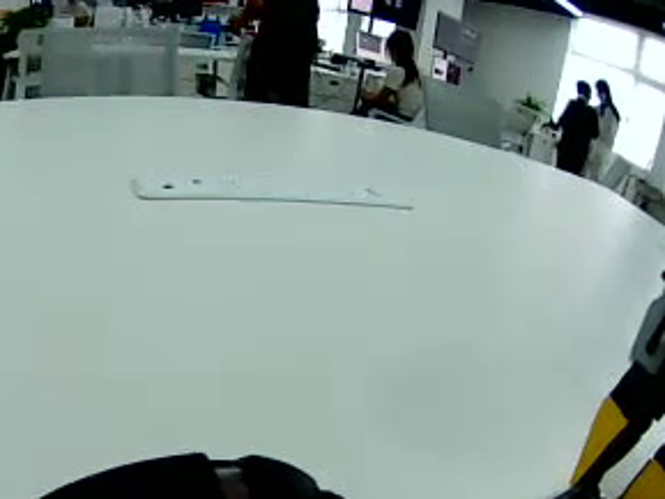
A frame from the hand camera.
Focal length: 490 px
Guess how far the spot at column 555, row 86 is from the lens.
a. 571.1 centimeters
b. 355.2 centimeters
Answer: a
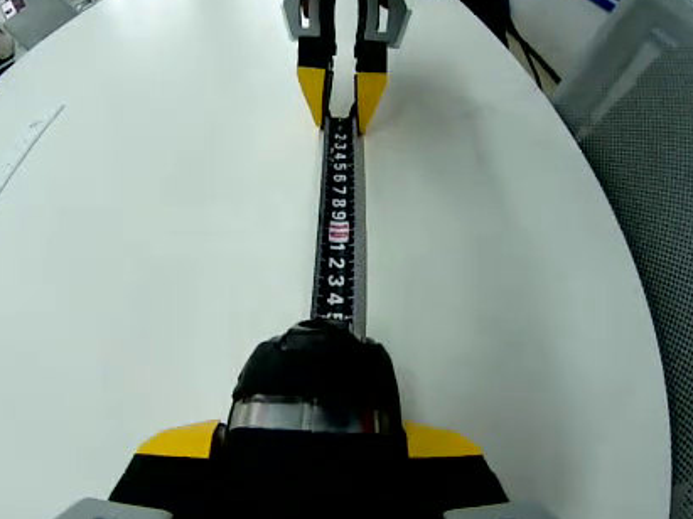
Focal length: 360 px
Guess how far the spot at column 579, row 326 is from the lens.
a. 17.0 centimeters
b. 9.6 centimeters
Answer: a
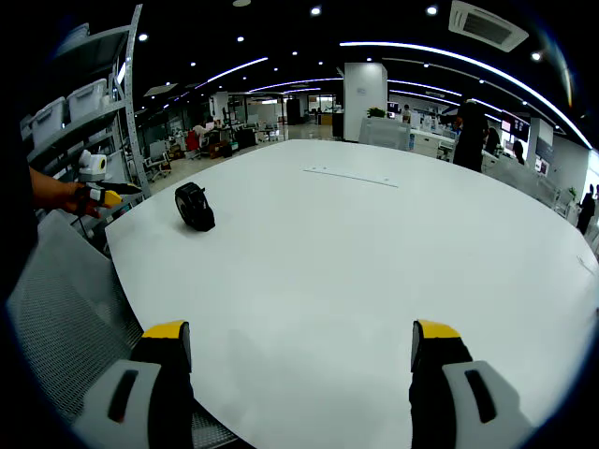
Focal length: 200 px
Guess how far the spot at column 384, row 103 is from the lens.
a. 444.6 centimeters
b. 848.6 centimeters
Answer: a
